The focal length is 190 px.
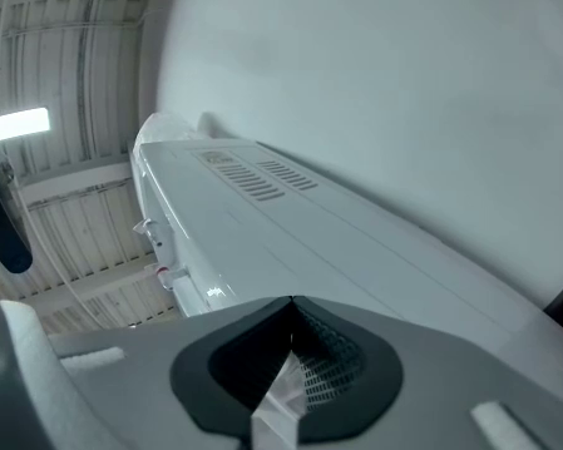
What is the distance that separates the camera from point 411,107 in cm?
20.7

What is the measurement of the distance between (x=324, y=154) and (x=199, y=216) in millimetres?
260

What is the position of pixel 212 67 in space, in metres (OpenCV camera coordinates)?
(-0.258, -0.552, 0.528)

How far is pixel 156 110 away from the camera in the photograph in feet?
4.013

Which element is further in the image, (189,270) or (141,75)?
(141,75)

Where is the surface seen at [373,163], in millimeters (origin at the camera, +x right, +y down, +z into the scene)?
(150, -100, 280)

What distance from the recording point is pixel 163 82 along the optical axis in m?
0.967

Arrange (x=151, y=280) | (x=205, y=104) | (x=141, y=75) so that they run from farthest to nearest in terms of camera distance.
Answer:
(x=151, y=280) > (x=141, y=75) > (x=205, y=104)

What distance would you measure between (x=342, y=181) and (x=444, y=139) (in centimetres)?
18.0

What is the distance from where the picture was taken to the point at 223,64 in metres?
0.481

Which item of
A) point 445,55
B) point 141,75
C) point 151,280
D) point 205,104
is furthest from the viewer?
point 151,280

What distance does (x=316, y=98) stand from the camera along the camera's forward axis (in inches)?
12.28

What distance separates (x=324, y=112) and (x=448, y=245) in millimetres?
312

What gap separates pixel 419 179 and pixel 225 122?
0.574 metres

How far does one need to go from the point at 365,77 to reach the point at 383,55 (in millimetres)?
45

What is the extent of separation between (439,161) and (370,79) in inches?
6.61

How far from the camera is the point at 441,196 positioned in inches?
8.59

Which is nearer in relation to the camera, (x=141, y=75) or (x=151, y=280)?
(x=141, y=75)

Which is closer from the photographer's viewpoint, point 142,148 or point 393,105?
point 393,105

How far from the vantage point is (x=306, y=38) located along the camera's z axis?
0.910 ft

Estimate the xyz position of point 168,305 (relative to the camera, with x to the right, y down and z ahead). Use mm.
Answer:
(-2171, 1569, 3321)

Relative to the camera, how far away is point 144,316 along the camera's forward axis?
9.923ft

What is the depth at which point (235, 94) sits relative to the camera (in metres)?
0.482
